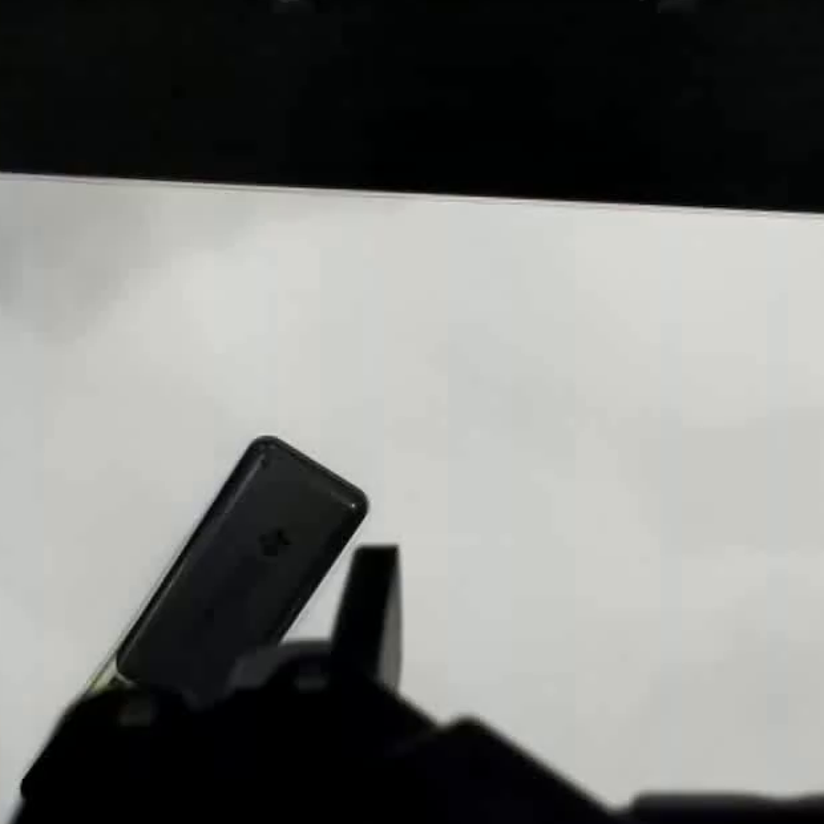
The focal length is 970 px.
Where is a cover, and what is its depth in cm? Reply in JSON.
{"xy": [253, 557], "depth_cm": 62.4}
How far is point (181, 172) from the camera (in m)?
1.317
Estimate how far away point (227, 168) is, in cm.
131.8
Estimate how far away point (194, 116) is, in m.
1.294
